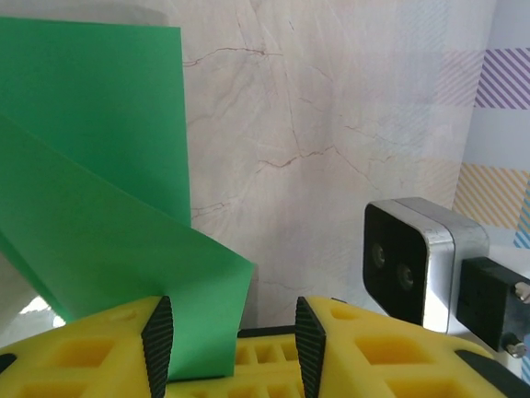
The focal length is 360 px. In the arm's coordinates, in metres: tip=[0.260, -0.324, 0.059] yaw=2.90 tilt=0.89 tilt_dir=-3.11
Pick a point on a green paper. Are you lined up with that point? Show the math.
Green paper: at (64, 142)
Spot straight below the gripper: (184, 290)
Error right in the picture ≈ -0.020 m
Error up in the picture ≈ 0.044 m
Picture right, in the arm's axes = (cos(yaw), sin(yaw)) = (cos(2.90), sin(2.90)) = (-0.971, 0.239)
Picture up, in the arm's axes = (-sin(yaw), cos(yaw)) = (-0.239, -0.971)
Move = error right × picture right + error up × picture up = -0.020 × (-0.971, 0.239) + 0.044 × (-0.239, -0.971) = (0.009, -0.048) m
Target = tip + move = (0.260, -0.324) + (0.009, -0.048) = (0.269, -0.372) m
Distance to move = √(0.009² + (-0.048)²) = 0.049 m
Lined up (within 0.02 m)? 0.049 ≥ 0.02, so no
